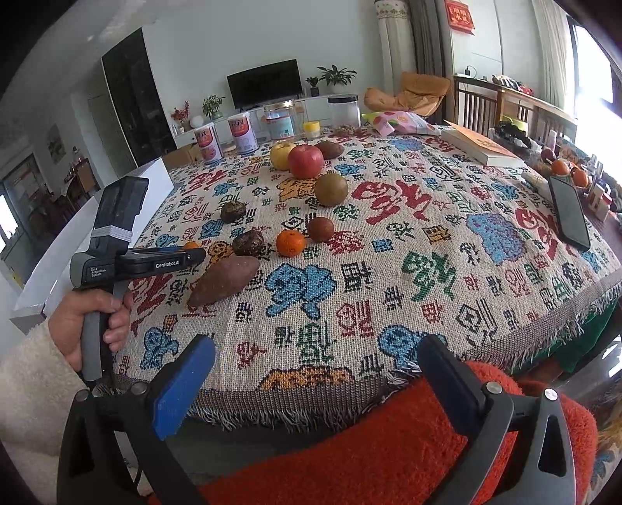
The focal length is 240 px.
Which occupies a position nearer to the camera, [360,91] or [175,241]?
[175,241]

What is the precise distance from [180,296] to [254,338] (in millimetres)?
127

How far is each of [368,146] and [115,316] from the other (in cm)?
57.7

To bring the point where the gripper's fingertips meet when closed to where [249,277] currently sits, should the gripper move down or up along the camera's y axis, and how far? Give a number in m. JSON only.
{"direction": "up", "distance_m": 0.026}

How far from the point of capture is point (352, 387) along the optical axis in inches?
6.60

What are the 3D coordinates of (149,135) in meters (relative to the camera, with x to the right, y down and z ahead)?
(-2.279, -1.827, 2.346)

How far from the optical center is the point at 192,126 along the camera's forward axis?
2.402 m

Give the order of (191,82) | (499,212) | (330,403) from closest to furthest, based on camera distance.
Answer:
(330,403), (499,212), (191,82)

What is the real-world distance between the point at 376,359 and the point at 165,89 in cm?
351.7

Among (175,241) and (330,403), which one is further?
(175,241)

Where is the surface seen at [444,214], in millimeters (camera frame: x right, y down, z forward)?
(180, -73, 292)

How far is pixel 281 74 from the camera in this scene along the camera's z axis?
2129 millimetres

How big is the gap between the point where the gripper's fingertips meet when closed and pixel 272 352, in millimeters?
86

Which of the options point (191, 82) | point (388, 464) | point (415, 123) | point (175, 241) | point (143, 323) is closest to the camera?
point (388, 464)

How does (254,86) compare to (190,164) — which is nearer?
(190,164)

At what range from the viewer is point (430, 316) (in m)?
0.197

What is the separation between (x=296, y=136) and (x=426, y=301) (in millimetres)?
592

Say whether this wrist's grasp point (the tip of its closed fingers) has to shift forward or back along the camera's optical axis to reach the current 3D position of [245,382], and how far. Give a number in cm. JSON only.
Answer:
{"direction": "forward", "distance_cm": 5.1}

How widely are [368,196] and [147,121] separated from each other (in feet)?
11.535

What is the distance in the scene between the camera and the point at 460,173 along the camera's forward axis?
367 mm

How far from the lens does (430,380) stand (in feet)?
0.292

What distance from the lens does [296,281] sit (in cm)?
25.1

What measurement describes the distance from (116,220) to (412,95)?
255.2cm

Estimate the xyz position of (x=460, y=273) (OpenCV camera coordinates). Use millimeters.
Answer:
(155, 6, 221)

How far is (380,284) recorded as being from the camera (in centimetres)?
23.3

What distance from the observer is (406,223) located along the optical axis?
0.953ft

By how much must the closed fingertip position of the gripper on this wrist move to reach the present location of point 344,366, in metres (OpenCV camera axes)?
(0.023, 0.044, 0.051)
